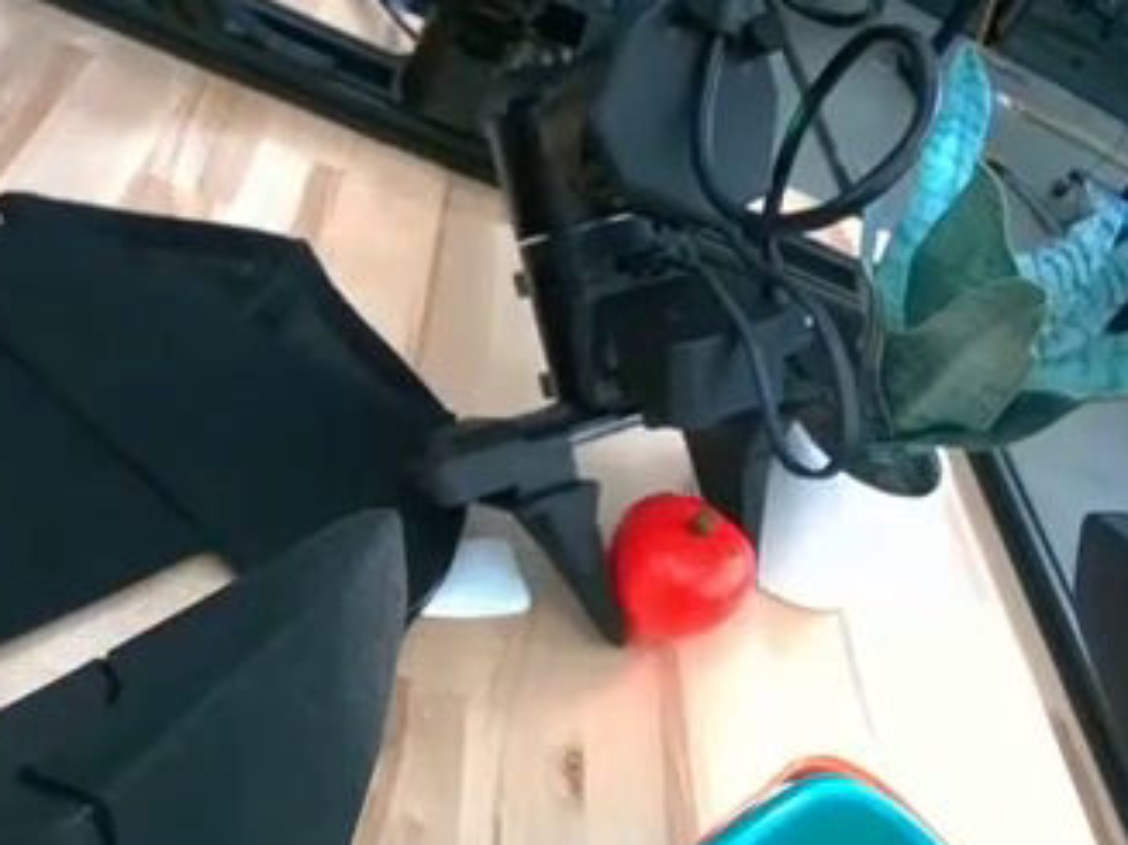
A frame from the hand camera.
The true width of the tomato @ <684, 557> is 53 mm.
